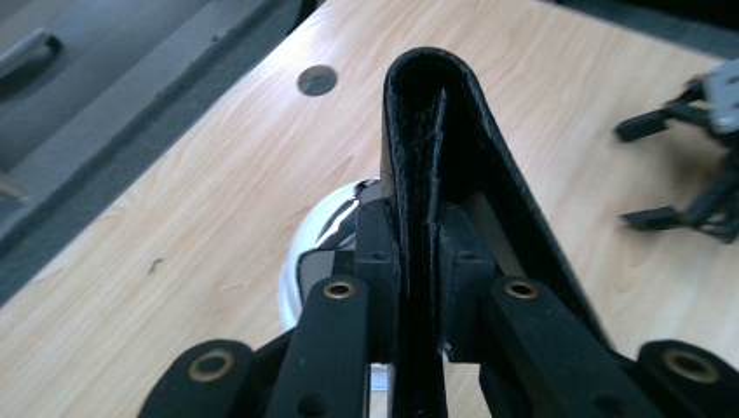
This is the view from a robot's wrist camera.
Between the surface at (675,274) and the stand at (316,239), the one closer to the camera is the stand at (316,239).
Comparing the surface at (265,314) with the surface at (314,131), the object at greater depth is the surface at (314,131).
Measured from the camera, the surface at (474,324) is 7.9 centimeters away.
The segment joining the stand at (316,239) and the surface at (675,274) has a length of 30.1 centimeters.
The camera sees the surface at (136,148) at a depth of 119.6 centimeters.
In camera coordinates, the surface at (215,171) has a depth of 41.2 centimeters.
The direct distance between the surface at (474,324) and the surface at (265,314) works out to 29.4 centimeters.
